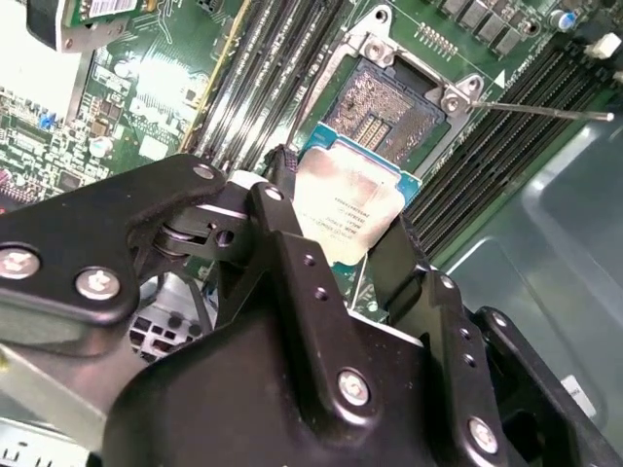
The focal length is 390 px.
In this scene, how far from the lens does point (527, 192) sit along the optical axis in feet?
0.70

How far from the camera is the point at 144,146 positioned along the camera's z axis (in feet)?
0.68

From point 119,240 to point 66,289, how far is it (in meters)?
0.01

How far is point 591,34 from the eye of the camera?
15.8 centimetres

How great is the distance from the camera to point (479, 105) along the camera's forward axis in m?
0.18

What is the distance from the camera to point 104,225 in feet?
0.24

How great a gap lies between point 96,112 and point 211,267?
112 mm

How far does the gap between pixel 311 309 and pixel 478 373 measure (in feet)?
0.14

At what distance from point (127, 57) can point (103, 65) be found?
0.51 inches

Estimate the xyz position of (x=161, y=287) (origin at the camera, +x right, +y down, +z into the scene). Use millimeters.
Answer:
(-107, 41, 277)

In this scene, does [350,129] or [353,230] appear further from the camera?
[350,129]

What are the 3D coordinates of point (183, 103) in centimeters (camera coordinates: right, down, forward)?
(-6.4, -6.5, 19.5)

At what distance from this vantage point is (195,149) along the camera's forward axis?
0.20 metres

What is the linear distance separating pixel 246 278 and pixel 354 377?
43 millimetres

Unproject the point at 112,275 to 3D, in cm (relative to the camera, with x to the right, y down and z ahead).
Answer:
(-3.3, 0.8, 6.5)

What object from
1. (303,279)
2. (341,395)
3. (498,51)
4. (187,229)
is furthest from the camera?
(498,51)

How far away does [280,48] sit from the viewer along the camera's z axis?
178 millimetres

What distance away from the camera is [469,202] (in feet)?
0.73

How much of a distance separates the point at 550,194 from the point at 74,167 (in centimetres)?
26.1

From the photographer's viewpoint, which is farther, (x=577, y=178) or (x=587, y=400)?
(x=577, y=178)

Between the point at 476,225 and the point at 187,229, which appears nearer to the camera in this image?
the point at 187,229

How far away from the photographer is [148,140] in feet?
0.68

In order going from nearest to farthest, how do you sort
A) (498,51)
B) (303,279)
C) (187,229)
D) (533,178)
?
(303,279)
(187,229)
(498,51)
(533,178)
